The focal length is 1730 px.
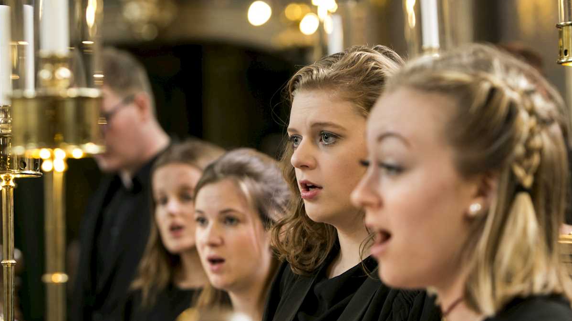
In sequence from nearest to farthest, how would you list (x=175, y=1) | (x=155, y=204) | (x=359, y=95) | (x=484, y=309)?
(x=484, y=309)
(x=359, y=95)
(x=155, y=204)
(x=175, y=1)

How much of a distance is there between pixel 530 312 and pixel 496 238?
124mm

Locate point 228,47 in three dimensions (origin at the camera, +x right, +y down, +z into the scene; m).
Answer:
(-0.68, -1.33, 20.32)

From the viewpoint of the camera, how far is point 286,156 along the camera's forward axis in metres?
4.91

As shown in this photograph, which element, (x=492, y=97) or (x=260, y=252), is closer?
(x=492, y=97)

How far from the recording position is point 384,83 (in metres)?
4.45

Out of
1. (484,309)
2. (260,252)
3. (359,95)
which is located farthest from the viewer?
(260,252)

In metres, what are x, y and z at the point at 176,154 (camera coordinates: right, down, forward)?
(-0.47, -0.03, 7.37)

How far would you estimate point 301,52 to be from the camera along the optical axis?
1706 centimetres

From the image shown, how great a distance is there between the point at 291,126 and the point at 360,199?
5.21 ft

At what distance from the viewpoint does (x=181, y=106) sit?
20.7 meters

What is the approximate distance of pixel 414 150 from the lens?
2.68 m

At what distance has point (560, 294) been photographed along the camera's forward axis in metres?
2.67

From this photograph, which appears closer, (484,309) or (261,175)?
(484,309)

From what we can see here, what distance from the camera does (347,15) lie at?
8.67 m

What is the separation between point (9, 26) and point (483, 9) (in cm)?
956

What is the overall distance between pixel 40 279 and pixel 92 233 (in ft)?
26.5

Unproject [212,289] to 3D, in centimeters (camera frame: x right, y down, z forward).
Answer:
(-26, 46, 610)

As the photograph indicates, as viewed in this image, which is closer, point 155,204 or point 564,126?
point 564,126

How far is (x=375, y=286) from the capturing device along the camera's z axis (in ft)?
13.1

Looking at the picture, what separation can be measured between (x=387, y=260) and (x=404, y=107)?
24 centimetres

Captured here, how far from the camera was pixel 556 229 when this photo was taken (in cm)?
272

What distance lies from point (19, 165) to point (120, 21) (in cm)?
1455
